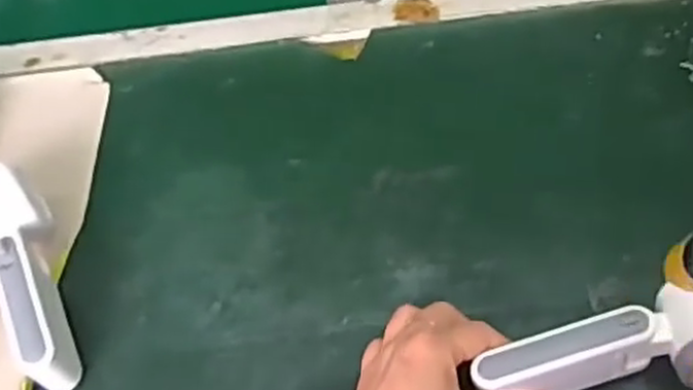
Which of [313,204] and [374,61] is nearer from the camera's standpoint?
[313,204]

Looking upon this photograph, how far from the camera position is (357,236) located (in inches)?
20.85

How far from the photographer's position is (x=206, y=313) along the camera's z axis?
20.33 inches

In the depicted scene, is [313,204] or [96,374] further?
[313,204]

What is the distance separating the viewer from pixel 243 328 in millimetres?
504

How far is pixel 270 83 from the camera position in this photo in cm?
63.9

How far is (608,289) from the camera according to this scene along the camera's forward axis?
467 mm

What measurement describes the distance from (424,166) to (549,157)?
88mm

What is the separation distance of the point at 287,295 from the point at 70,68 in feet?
0.984

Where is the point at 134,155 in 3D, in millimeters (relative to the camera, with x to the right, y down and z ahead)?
(-156, -28, 608)

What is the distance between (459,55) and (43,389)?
1.252ft

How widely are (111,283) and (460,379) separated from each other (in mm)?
257

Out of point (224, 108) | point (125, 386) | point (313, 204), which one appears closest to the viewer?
point (125, 386)

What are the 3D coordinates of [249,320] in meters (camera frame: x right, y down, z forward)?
(-0.061, 0.081, 0.508)

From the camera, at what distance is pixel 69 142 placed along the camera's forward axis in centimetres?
62.7

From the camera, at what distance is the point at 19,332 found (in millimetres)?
473

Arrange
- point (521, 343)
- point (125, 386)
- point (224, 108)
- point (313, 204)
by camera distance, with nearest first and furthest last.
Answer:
point (521, 343), point (125, 386), point (313, 204), point (224, 108)

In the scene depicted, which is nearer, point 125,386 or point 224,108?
point 125,386

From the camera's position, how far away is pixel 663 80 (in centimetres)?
57.0

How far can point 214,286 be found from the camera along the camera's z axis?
0.528 metres

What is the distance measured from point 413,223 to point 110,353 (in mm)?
210

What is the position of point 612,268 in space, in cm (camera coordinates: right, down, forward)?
(16.8, 4.6, 47.7)

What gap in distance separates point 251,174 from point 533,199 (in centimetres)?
20.5
